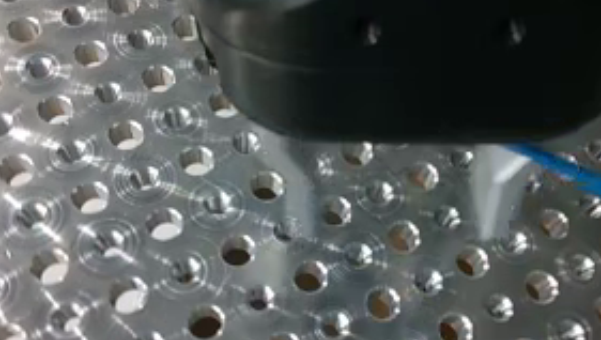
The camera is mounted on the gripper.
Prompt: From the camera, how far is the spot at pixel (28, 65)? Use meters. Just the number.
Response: 0.189

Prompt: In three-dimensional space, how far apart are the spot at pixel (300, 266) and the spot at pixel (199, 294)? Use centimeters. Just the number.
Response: 2.6

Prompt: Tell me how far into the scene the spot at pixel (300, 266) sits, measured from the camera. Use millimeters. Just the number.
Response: 170

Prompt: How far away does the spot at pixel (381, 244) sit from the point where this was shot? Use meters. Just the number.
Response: 0.174

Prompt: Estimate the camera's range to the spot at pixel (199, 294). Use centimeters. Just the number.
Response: 16.4

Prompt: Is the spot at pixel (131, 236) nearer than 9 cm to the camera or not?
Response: No

